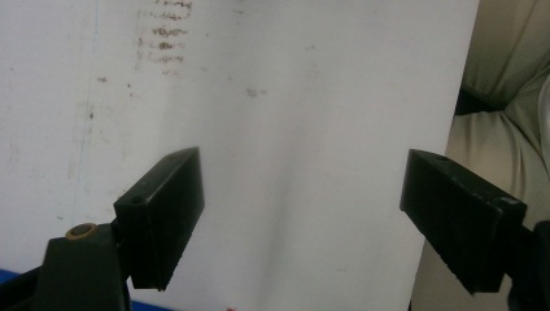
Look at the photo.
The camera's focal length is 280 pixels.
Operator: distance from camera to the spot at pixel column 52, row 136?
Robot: Approximately 9 in.
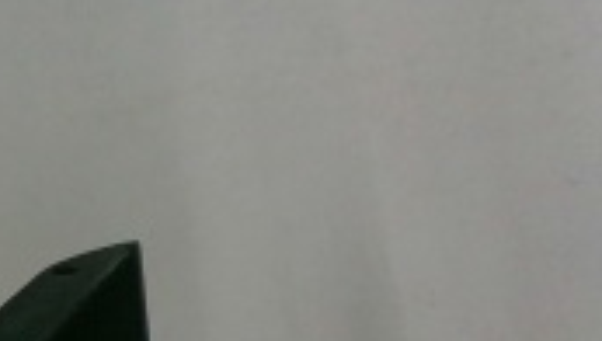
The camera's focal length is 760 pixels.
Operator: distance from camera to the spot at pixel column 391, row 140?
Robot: Approximately 9 in.
